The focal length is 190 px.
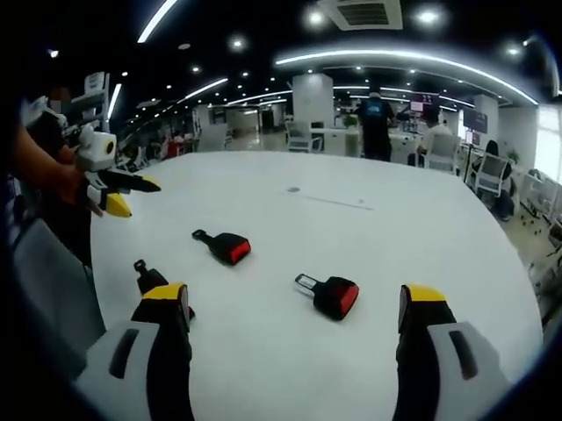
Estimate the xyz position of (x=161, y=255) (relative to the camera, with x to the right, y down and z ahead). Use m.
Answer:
(-0.273, 0.106, 0.324)

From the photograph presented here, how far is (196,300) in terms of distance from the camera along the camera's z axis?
0.232 meters

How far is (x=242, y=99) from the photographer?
5.402m

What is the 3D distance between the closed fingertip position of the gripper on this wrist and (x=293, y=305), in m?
0.125

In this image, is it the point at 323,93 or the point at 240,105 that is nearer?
the point at 323,93

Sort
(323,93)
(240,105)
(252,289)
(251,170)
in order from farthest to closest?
(240,105), (323,93), (251,170), (252,289)

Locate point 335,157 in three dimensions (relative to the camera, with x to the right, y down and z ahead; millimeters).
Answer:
(281, -292, 1044)

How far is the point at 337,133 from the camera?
9.710ft

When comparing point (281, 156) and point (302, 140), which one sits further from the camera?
point (302, 140)

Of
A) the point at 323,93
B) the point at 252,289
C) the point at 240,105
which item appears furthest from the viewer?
the point at 240,105

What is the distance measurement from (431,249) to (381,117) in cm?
257.2

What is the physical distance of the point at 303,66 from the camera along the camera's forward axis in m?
3.838

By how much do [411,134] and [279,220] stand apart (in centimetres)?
329.5

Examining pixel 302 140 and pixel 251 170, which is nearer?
pixel 251 170

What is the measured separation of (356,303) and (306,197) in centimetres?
36.5

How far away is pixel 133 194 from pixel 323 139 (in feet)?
9.833

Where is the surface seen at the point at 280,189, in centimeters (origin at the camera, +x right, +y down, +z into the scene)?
(-2.3, -6.0, 62.3)

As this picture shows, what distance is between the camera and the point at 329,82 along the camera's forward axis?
4146 millimetres

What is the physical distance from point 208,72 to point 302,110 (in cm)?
292.7

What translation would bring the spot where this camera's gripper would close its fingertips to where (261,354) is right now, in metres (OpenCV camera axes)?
(-0.034, 0.108, 0.036)

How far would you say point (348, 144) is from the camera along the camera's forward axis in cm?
294.3

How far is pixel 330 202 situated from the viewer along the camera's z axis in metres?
0.510

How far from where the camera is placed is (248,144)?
4.898 meters

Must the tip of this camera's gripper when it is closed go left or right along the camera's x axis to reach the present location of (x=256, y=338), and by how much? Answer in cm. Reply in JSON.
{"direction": "left", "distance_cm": 4.1}

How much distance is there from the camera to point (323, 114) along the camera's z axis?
4499mm

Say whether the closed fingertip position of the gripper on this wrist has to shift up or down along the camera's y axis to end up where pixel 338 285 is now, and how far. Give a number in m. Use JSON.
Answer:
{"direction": "down", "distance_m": 0.040}

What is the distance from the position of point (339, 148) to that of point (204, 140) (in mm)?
2246
